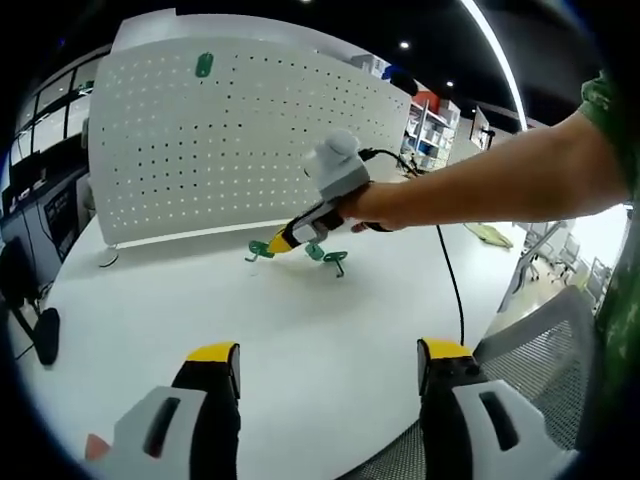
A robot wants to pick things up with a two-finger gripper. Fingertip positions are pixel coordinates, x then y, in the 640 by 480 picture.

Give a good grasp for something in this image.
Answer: [[323, 252], [349, 268]]

